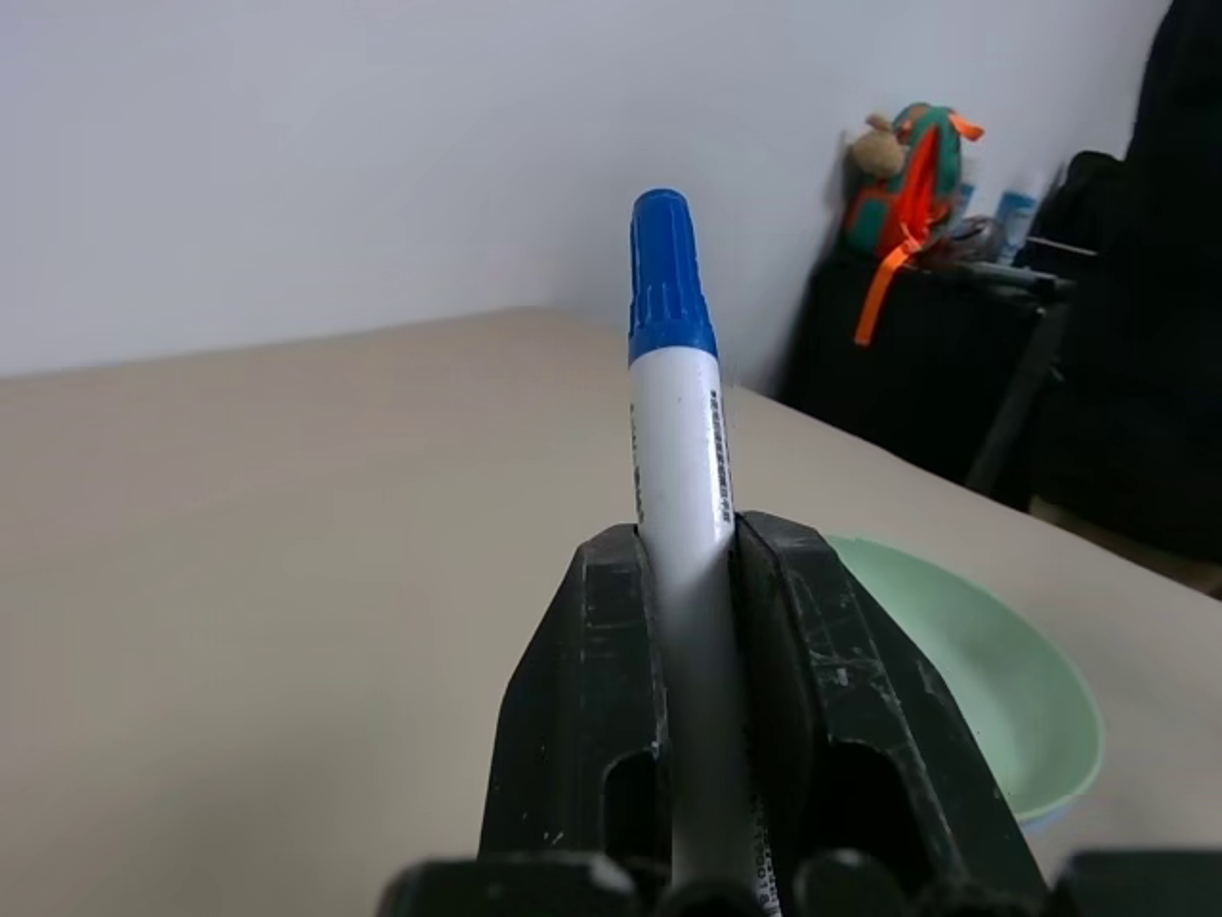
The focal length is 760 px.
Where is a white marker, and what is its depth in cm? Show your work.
Pixel: (684, 505)
Opposite edges: (645, 543), (732, 537)
Apparent size = √((732 − 645)² + (543 − 537)²) = 87 px
True size ≈ 1.1 cm
Depth = focal length × true size ÷ apparent size = 760 × 1.1 ÷ 87 = 9.6 cm
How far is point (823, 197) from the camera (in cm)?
117.4
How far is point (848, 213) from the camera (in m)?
1.249
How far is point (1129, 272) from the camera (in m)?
0.863
